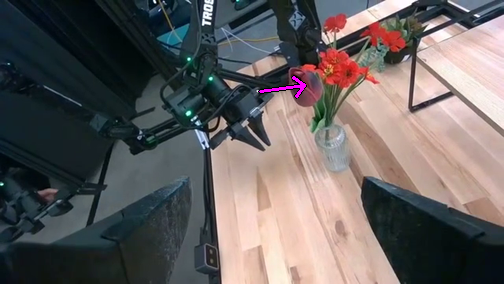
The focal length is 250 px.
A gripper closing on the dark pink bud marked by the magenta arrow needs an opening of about 3.6 cm.
